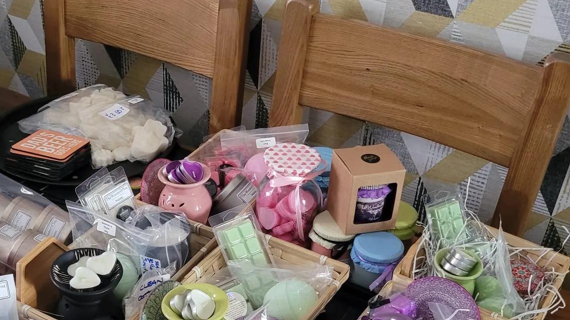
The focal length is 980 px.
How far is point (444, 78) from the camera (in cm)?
121.9
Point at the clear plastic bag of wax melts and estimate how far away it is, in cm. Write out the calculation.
Position in the image: (107, 123)
Edge pixels: (19, 121), (173, 135)
Size in pixels = √((173 - 19)² + (135 - 121)²) = 155 px
True size ≈ 22.6 cm
Distance = focal length × true size / size in pixels = 980 × 22.6 / 155 = 142.9 cm
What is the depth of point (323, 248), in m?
1.20
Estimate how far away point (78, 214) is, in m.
1.21
